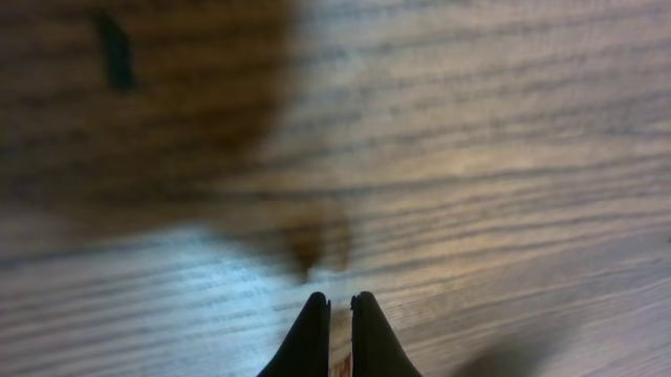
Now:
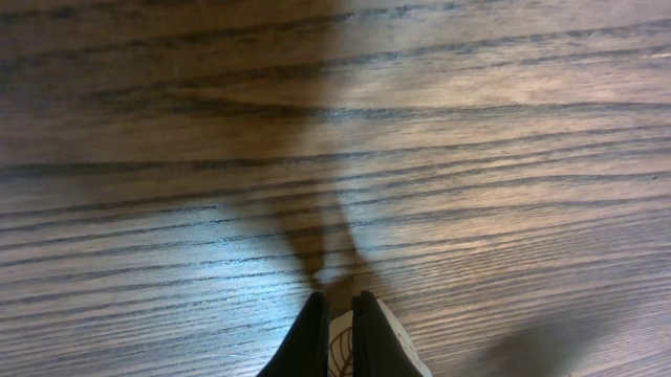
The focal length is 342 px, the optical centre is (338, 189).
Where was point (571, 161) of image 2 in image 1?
[505, 216]
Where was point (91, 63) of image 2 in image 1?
[101, 172]
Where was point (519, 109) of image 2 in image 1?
[457, 180]
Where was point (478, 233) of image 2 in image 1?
[433, 278]
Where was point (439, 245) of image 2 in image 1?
[400, 292]
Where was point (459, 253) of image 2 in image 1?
[419, 297]
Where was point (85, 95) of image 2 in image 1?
[94, 196]
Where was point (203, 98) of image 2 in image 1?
[195, 192]
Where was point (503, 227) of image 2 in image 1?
[455, 272]
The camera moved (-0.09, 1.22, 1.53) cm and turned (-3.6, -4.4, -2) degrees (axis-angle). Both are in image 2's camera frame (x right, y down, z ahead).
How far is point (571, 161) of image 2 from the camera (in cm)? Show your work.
Match in image 1: (505, 216)
Lens distortion: small
Corrected for the turn = (505, 216) rotated by (3.6, 4.4, 2) degrees = (537, 202)
Shift in y = 202 − 161 = 41 px
Pixels from centre = 202 − 189 = 13 px
Depth = (focal length × move down − pixels from centre × move ahead) / shift = (342 × 1.22 − 13 × 1.53) / 41 = (417.24 − 19.89) / 41 = 397.35 / 41 = 9.7 cm
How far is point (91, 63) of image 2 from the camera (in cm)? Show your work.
Match in image 1: (101, 172)
Lens distortion: small
Corrected for the turn = (101, 172) rotated by (3.6, 4.4, 2) degrees = (138, 144)
Shift in y = 144 − 63 = 81 px
Pixels from centre = 144 − 189 = -45 px
Depth = (focal length × move down − pixels from centre × move ahead) / shift = (342 × 1.22 − (-45) × 1.53) / 81 = (417.24 − (-68.85)) / 81 = 486.09 / 81 = 6.0 cm
